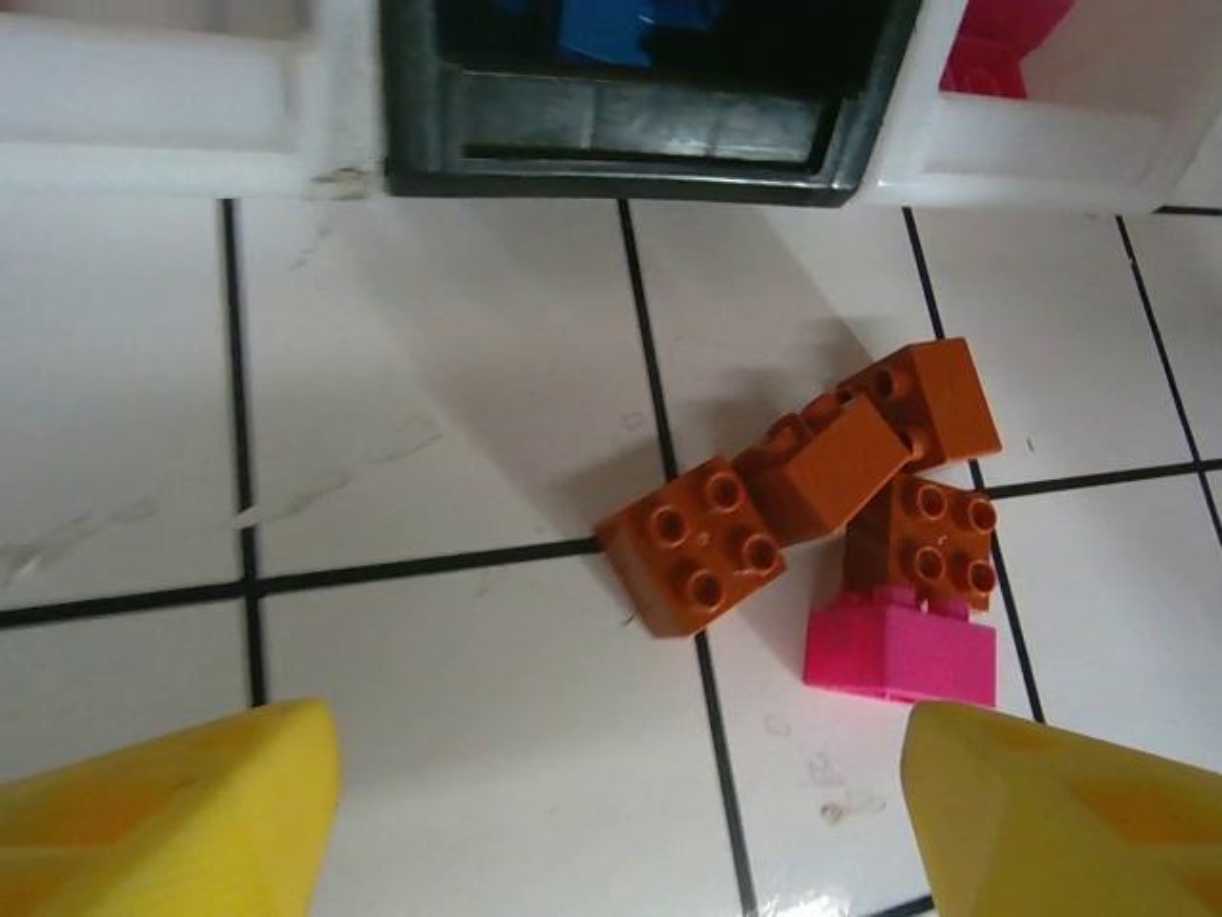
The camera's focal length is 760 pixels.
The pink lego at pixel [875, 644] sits 17 cm from the camera.
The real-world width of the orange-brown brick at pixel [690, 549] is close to 4 cm.
